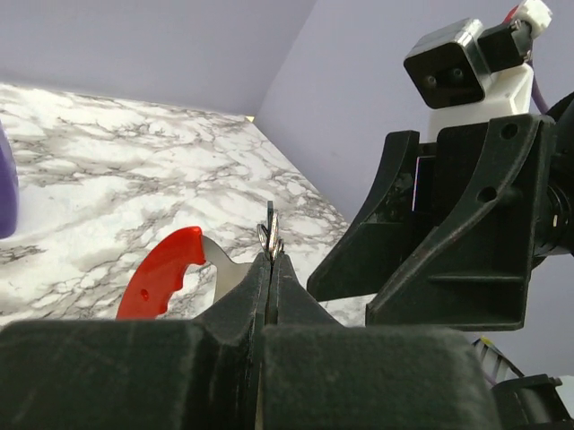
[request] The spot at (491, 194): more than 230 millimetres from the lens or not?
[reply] Nope.
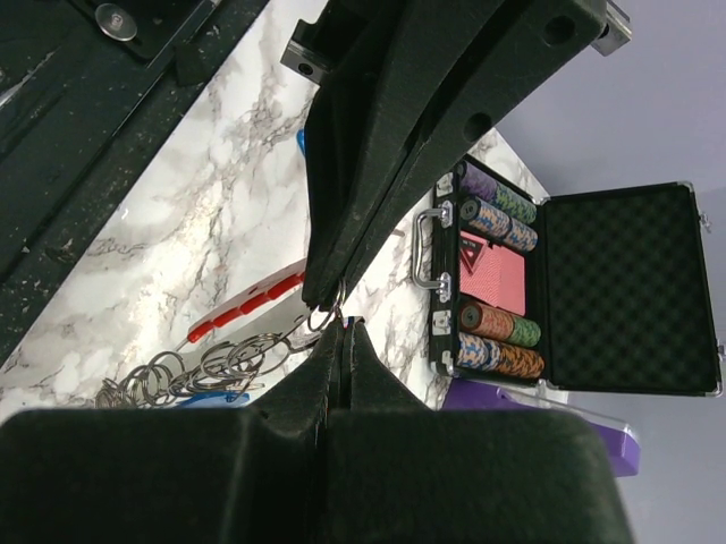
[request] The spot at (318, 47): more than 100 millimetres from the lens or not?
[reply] Yep.
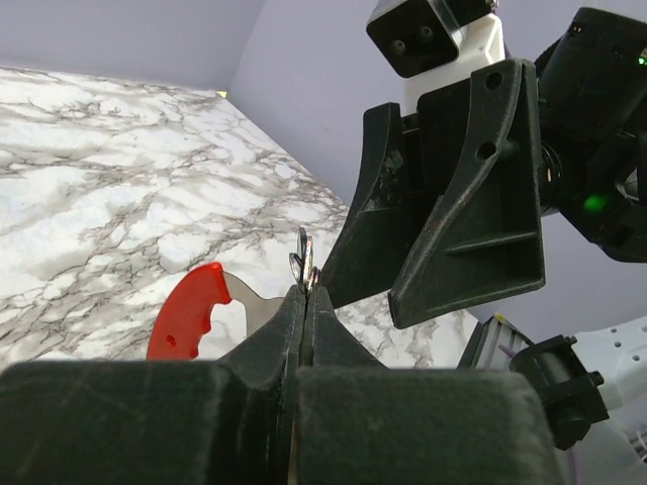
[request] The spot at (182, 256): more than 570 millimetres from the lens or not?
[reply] Nope.
